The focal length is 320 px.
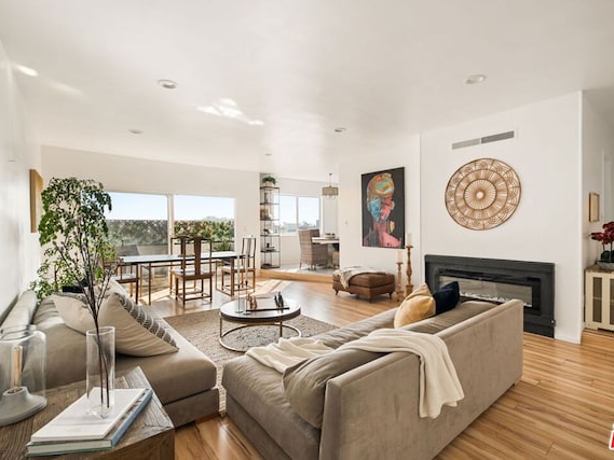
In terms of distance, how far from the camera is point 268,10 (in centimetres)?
202

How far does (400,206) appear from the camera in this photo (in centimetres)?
555

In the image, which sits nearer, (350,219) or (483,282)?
(483,282)

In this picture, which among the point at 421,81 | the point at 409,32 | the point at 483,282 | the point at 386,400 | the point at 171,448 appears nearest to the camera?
the point at 171,448

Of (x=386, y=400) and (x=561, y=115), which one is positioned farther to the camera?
(x=561, y=115)

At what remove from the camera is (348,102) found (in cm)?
352

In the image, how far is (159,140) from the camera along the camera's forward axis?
5.15 meters

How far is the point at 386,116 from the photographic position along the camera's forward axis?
397 cm

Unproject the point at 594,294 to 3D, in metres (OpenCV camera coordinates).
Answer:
(3.19, 0.72, 3.46)

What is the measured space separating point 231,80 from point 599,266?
451cm

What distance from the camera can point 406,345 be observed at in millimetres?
1520

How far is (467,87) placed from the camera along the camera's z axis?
123 inches

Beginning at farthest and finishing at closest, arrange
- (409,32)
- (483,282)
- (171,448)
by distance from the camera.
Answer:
1. (483,282)
2. (409,32)
3. (171,448)

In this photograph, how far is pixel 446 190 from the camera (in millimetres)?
4328

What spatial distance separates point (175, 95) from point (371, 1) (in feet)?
7.45

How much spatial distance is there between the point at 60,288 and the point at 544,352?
4823 mm

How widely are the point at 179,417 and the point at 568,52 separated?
3.84 metres

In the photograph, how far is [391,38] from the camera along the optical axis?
7.55ft

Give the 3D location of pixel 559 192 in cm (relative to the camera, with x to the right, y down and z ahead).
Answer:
(271, -40, 335)

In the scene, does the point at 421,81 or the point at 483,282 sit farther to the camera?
the point at 483,282

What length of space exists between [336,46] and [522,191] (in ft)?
8.95

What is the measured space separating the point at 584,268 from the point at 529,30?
2.62 m

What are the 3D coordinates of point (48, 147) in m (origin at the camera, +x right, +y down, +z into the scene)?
(-4.44, -1.43, 5.64)
